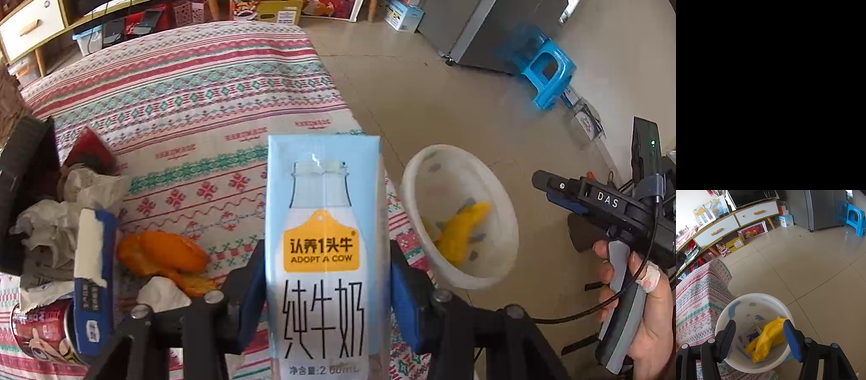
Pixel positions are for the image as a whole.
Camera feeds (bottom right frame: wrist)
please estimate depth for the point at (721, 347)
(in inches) 2.3 inches.
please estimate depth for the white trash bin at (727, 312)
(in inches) 8.8 inches.
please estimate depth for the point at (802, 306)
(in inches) 19.7 inches.
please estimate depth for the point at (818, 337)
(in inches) 15.5 inches.
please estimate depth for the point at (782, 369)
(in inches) 13.2 inches.
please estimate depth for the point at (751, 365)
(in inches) 6.4 inches.
